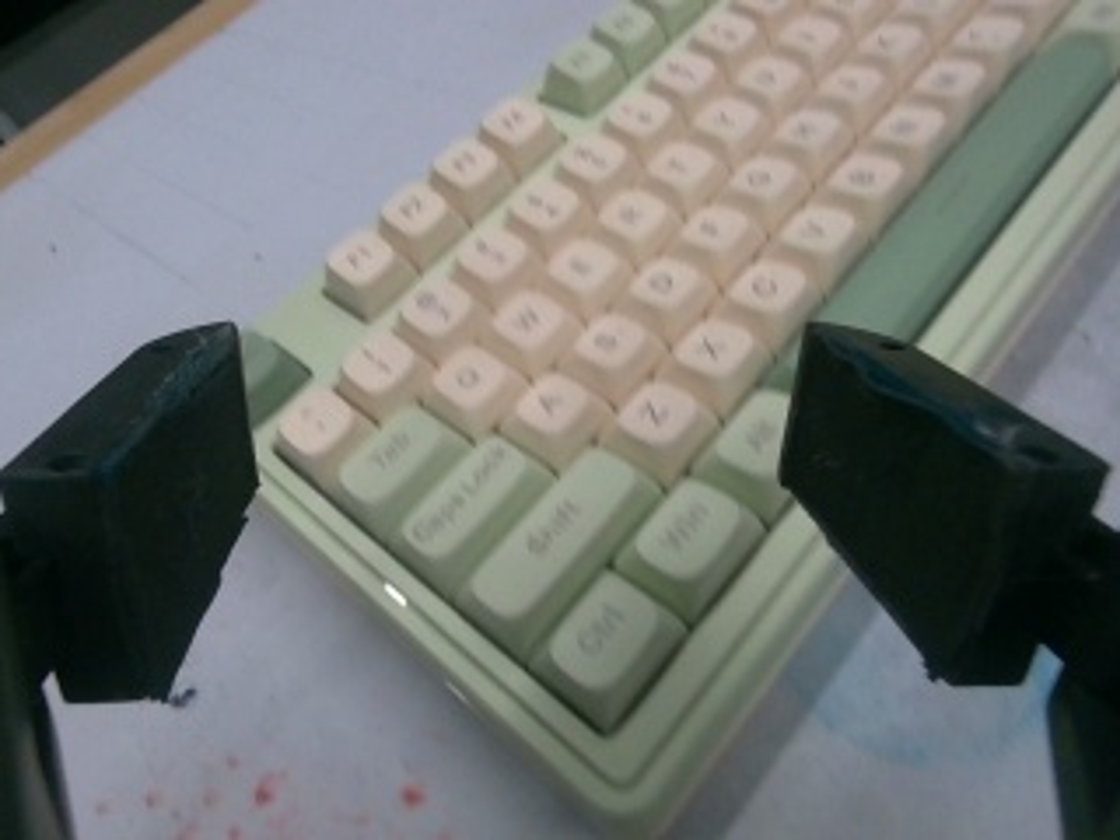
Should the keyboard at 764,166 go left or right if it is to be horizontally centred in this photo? Left
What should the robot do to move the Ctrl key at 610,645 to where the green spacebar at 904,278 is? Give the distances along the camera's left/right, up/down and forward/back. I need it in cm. Right by 6 cm, up by 7 cm, forward by 3 cm
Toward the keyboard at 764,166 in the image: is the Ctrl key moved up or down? Up
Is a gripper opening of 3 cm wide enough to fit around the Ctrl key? Yes
